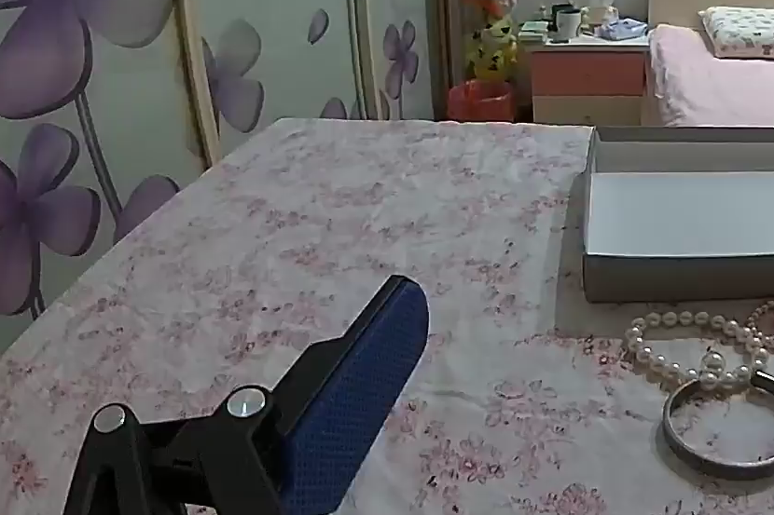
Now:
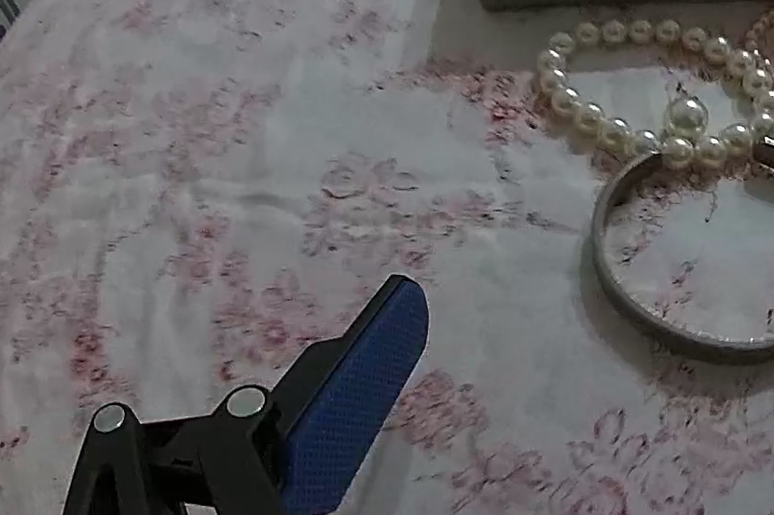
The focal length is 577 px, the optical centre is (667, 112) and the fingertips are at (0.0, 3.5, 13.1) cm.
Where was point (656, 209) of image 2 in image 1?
[696, 410]
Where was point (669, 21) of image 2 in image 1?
[702, 312]
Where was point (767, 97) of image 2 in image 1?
[760, 352]
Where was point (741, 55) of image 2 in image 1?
[745, 330]
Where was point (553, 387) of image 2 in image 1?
[643, 492]
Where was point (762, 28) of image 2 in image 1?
[757, 315]
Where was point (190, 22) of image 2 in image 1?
[361, 275]
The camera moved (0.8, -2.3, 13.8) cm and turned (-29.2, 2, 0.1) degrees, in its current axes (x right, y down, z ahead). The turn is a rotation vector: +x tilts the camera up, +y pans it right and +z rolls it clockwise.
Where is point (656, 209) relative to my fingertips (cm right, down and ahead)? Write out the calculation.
Match in image 1: (696, 410)
Lens distortion: too large to triangulate
Depth by eye ≈ 15.4 cm
Right of the camera = (x - centre x) * depth / focal length = (656 - 667) * 15.4 / 577 = -0.3 cm
Down from the camera = (y - centre y) * depth / focal length = (209 - 112) * 15.4 / 577 = 2.6 cm
Offset = (right, down, depth) - fingertips = (-0.3, 2.6, 15.4) - (0.0, 3.5, 13.1) = (-0.3, -0.9, 2.3) cm
If I closed now, would that point be between the fingertips? no
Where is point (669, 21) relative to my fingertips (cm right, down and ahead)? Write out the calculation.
Match in image 1: (702, 312)
Lens distortion: too large to triangulate
Depth by eye ≈ 19.6 cm
Right of the camera = (x - centre x) * depth / focal length = (669 - 667) * 19.6 / 577 = 0.1 cm
Down from the camera = (y - centre y) * depth / focal length = (21 - 112) * 19.6 / 577 = -3.1 cm
Offset = (right, down, depth) - fingertips = (0.1, -3.1, 19.6) - (0.0, 3.5, 13.1) = (0.1, -6.6, 6.5) cm
If I closed now, would that point be between the fingertips? no
